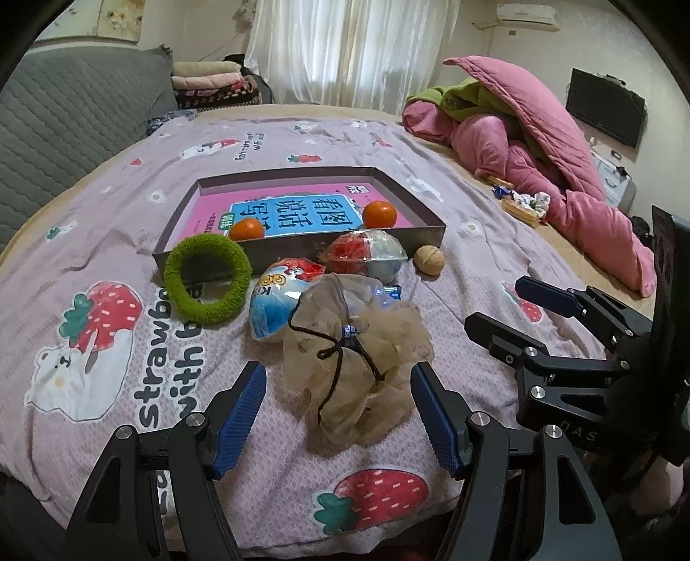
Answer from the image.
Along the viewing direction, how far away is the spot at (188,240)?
0.19 m
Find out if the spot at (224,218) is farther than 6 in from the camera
yes
